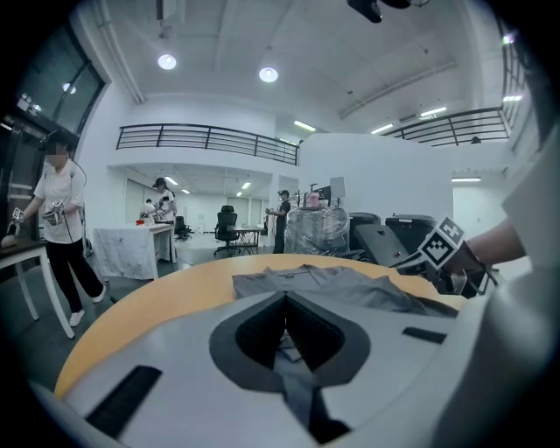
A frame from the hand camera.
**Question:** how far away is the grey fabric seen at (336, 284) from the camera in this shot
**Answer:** 0.37 metres

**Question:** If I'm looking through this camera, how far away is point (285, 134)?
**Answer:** 5.69 metres

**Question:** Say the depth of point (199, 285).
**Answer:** 0.33 metres

